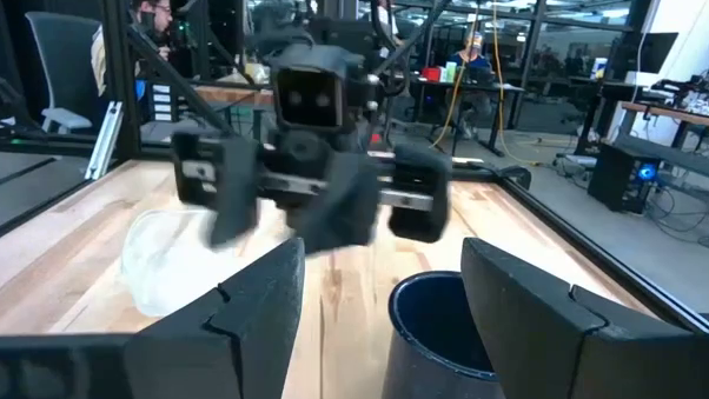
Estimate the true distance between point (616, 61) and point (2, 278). 14.7 ft
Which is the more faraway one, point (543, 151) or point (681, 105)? Point (543, 151)
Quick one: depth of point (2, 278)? 1.2 ft
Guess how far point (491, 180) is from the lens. 2.6 ft
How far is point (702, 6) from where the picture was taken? 11.4 ft
